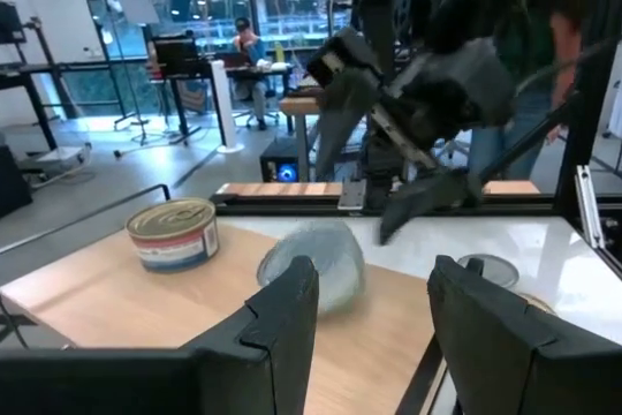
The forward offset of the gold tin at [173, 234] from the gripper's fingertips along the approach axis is 0.22 m.
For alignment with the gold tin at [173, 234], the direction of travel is left.
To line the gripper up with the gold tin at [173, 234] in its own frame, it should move 0.16 m left and 0.08 m down.
